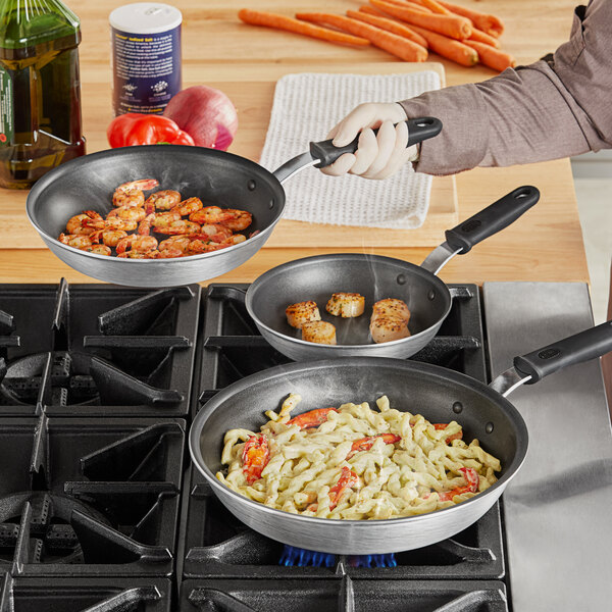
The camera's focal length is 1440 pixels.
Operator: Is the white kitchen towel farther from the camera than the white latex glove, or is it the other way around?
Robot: The white kitchen towel
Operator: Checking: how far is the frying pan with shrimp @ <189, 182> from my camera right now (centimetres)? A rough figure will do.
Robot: 142 cm
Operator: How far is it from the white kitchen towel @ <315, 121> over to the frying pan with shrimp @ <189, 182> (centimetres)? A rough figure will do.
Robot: 33 cm
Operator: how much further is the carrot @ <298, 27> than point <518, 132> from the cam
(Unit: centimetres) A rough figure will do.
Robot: 47 cm
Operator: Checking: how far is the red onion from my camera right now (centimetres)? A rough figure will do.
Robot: 159 cm
